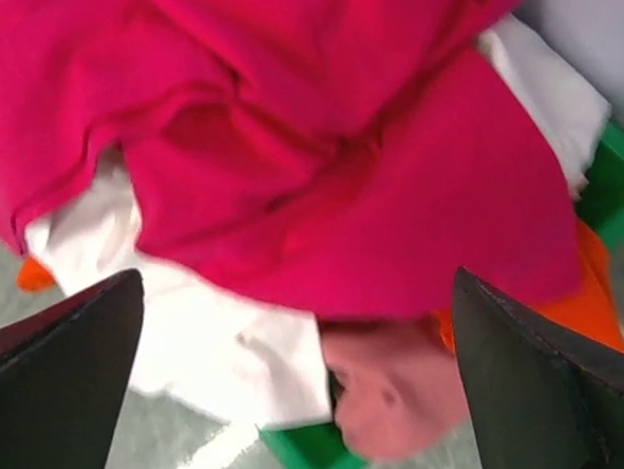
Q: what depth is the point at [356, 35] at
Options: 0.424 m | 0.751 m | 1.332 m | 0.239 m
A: 0.239 m
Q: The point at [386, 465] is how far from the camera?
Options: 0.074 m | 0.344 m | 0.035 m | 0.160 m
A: 0.344 m
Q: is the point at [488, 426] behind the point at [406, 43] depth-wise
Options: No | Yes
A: No
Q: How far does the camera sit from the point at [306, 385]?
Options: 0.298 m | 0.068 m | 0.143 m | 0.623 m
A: 0.298 m
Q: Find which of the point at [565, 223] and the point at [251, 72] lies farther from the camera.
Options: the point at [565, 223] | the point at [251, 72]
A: the point at [565, 223]
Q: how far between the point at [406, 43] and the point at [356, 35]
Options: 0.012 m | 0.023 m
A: 0.023 m
